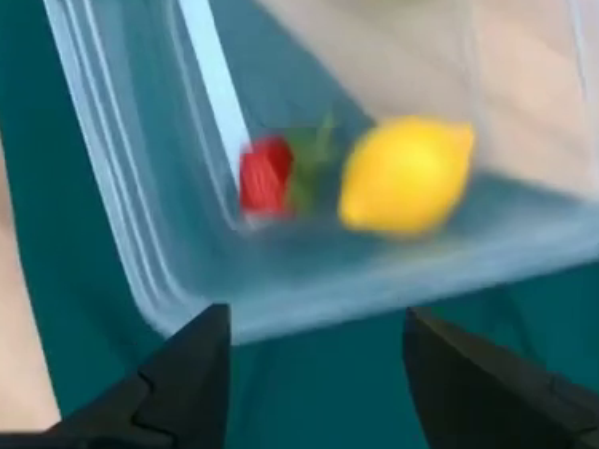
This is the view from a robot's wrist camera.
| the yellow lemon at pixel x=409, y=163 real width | 43 mm |
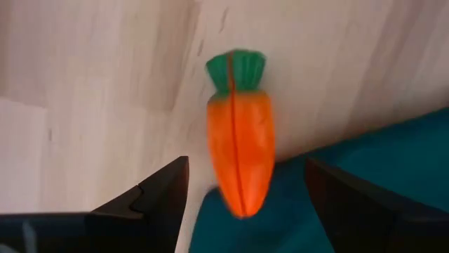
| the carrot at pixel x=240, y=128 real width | 36 mm |
